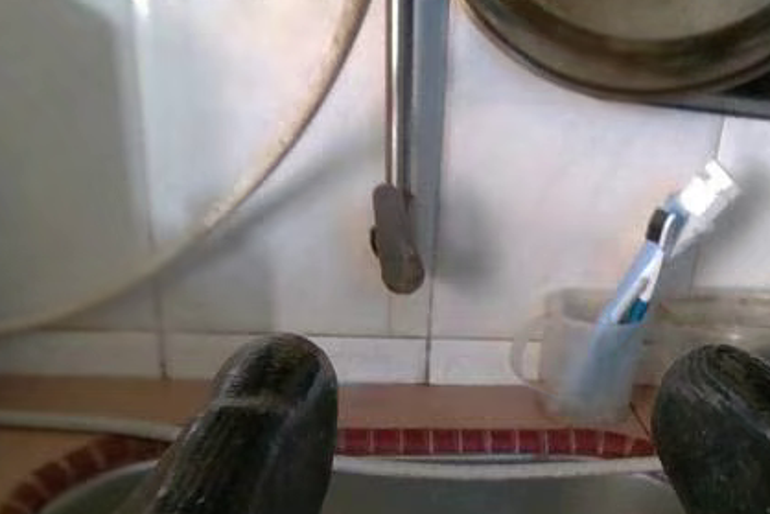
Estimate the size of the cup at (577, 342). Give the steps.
True size ≈ 8.9 cm
Edge pixels: (563, 417), (587, 290)
Size in the image = √((587 - 563)² + (417 - 290)²) = 129 px
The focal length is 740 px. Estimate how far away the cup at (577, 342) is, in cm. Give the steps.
Depth = focal length × true size / size in the image = 740 × 8.9 / 129 = 51.1 cm
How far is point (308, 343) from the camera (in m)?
0.10
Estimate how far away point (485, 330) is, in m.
0.54
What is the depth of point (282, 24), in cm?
44.4
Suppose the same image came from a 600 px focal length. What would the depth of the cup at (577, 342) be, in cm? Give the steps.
Depth = focal length × true size / size in the image = 600 × 8.9 / 129 = 41.4 cm
